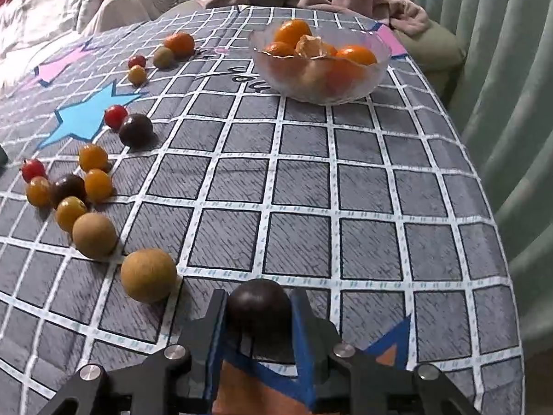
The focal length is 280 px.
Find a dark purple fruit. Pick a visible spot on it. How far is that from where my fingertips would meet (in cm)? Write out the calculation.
Where the fingertips would meet: at (259, 306), depth ≈ 12.9 cm
Dark purple fruit: at (258, 306), depth ≈ 10.8 cm
Ahead = object depth - fingertip depth = 10.8 - 12.9 = -2.1 cm
Right of the fingertips ≈ -0.1 cm
Down from the fingertips ≈ -0.6 cm
Straight-line distance = sqrt(ahead^2 + right^2 + down^2) = sqrt((-2.1)^2 + (-0.1)^2 + (-0.6)^2) = 2.2 cm
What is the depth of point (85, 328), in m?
0.121
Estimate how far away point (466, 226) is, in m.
0.141
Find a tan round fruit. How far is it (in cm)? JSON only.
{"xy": [148, 271], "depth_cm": 11.8}
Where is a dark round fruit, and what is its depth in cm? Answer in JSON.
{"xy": [68, 186], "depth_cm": 15.7}
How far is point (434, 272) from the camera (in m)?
0.130
